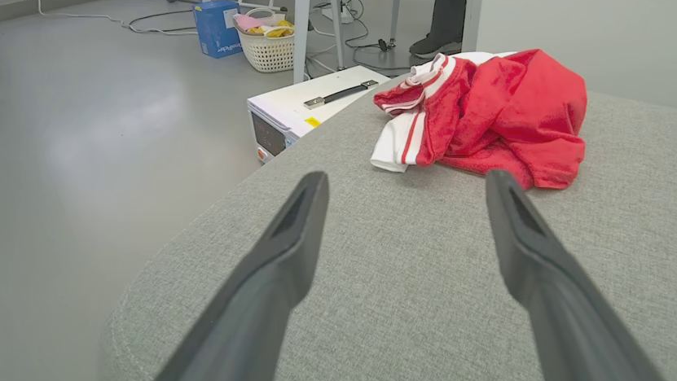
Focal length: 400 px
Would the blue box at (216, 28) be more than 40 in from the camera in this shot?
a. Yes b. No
a
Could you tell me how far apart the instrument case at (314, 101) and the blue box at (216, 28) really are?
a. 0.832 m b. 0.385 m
a
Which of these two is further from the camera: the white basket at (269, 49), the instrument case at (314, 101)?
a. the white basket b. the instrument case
a
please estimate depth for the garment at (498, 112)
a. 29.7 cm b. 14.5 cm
a
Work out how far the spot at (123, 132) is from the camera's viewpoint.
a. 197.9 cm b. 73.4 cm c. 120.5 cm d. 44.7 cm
c
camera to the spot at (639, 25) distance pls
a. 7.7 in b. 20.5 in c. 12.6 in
b
